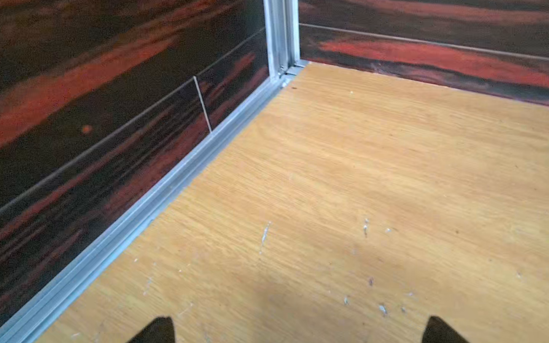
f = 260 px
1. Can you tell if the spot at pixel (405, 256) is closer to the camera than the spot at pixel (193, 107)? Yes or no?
Yes.
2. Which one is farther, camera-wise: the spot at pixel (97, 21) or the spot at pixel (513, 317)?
The spot at pixel (97, 21).
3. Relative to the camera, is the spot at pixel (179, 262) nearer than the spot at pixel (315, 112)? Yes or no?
Yes.
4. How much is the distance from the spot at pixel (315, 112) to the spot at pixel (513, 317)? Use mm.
259mm.
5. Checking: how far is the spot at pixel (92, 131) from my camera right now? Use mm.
241mm.
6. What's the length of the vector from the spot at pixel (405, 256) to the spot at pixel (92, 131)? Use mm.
282mm.
